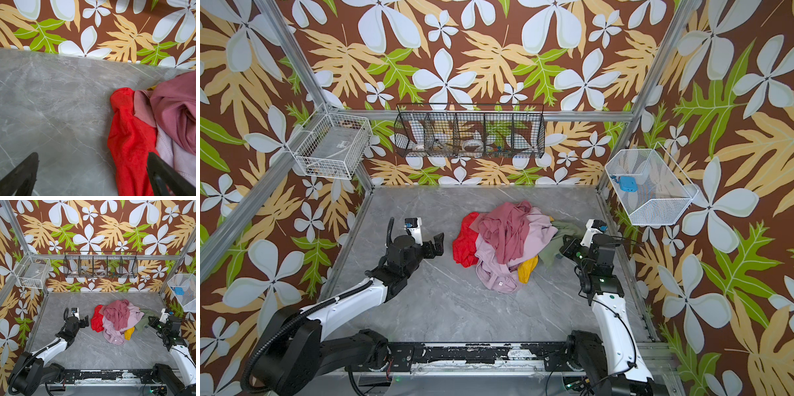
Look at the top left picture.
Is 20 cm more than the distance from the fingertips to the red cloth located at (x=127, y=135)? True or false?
true
